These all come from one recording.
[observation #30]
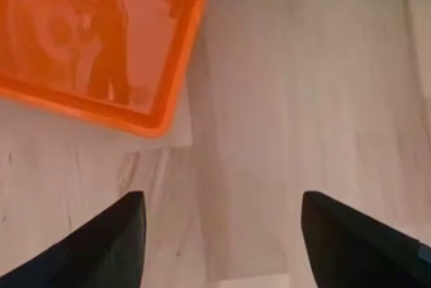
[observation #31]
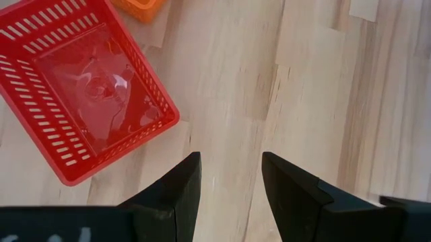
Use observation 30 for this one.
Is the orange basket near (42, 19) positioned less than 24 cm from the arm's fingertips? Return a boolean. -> True
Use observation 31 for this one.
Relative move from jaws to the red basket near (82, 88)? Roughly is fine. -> 15 cm to the left, then 1 cm up, then 13 cm forward.
